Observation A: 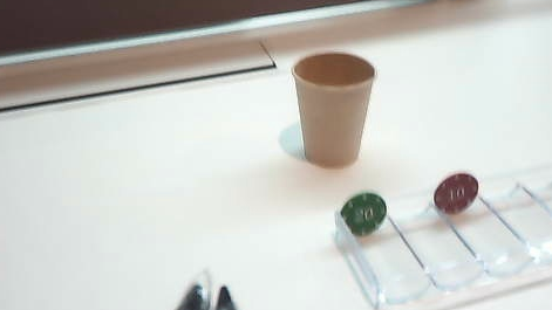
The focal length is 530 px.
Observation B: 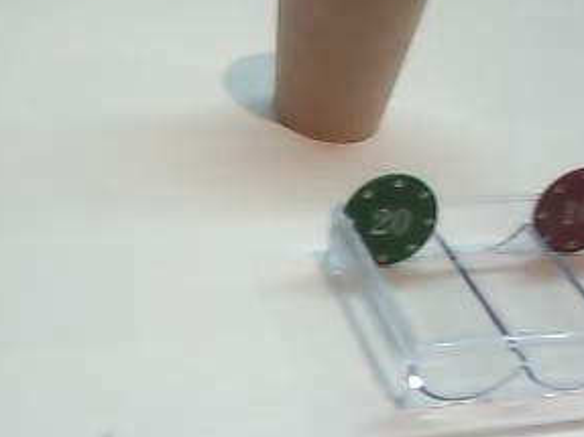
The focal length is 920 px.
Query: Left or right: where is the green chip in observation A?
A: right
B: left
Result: A: right
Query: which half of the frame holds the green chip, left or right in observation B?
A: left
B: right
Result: B: right
